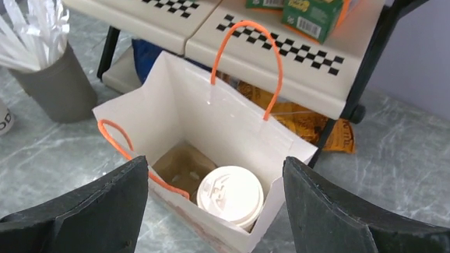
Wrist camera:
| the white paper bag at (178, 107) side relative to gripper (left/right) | Left |
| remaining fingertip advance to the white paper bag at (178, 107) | 218 millimeters |
